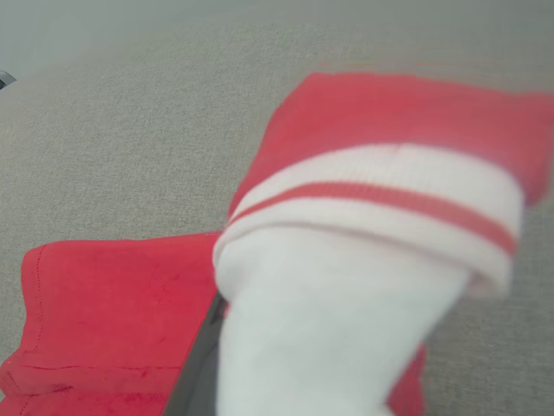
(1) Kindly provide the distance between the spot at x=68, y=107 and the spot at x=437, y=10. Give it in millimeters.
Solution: Around 347 millimeters, point to point.
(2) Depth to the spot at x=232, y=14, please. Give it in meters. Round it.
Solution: 0.33 meters from the camera.
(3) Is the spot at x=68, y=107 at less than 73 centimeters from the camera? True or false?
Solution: True.
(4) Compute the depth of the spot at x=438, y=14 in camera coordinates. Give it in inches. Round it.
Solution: 9 inches, roughly.
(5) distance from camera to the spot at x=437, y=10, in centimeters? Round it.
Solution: About 23 centimeters from the camera.
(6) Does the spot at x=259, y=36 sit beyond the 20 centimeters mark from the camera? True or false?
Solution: True.
